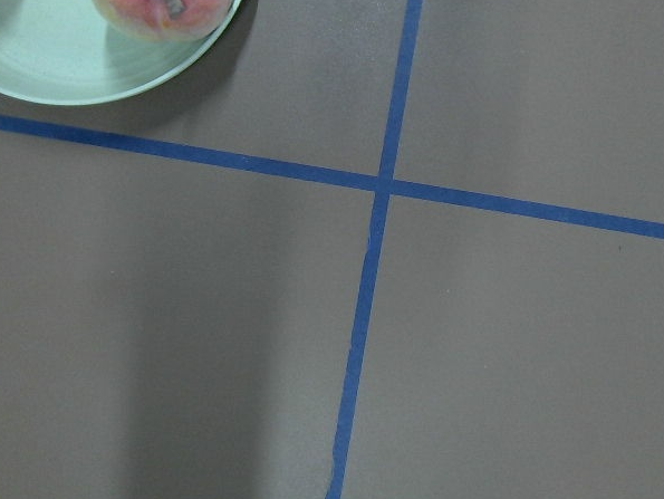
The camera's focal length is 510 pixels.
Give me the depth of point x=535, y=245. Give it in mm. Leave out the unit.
348

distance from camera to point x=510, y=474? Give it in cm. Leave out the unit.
34.6

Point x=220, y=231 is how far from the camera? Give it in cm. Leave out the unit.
34.6

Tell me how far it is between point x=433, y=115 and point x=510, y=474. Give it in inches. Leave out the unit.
9.8

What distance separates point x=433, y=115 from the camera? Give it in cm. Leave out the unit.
34.9

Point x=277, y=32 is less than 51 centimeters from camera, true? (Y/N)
Y.

